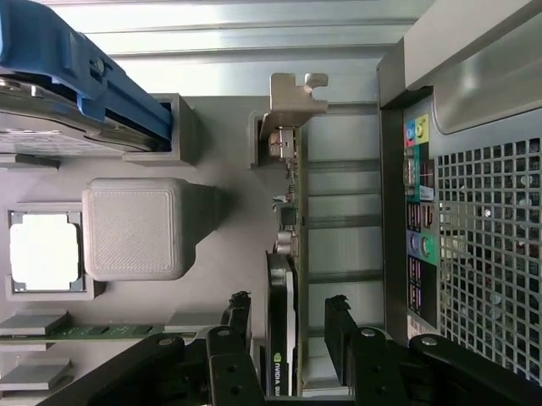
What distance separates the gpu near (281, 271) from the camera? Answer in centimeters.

16 cm

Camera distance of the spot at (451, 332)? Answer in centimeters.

17 cm

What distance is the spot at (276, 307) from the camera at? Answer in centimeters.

16 cm

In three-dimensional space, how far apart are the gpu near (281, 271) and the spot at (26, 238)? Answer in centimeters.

17 cm

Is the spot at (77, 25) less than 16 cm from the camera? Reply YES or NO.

NO

